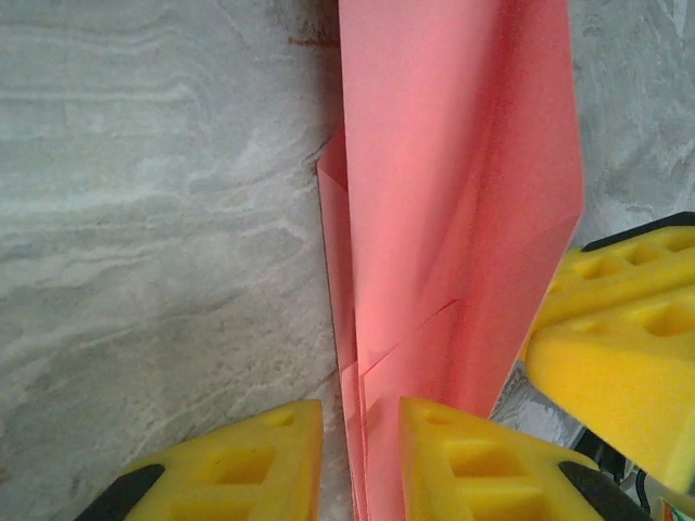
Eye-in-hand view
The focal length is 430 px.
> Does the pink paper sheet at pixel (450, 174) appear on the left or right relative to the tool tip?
right
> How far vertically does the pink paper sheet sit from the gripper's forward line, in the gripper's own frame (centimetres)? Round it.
up by 5
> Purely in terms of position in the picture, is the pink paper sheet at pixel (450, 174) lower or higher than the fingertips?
Higher
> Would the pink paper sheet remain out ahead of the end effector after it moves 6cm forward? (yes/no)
No
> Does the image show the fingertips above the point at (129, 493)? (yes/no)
Yes
